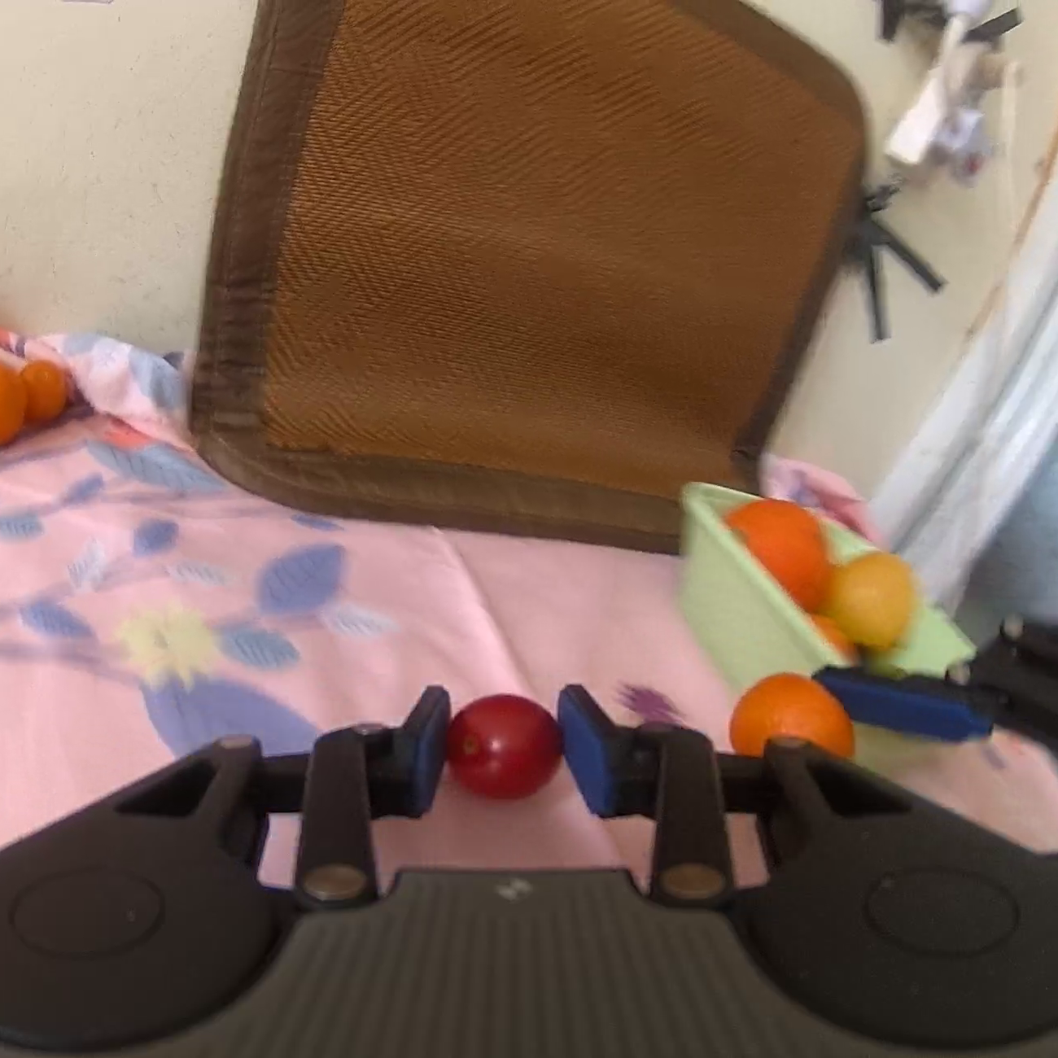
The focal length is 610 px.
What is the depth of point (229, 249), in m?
0.240
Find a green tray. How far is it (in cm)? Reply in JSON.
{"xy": [751, 602], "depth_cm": 23.5}
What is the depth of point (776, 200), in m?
0.298
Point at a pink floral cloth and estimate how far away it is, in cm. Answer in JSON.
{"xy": [92, 618], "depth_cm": 14.8}
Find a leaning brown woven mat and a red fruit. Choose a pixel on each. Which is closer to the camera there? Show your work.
Leaning brown woven mat: pixel (539, 260), depth ≈ 29.0 cm
Red fruit: pixel (503, 757), depth ≈ 13.1 cm
Depths: 13.1 < 29.0
Closer to the camera: red fruit
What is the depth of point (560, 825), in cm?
15.7
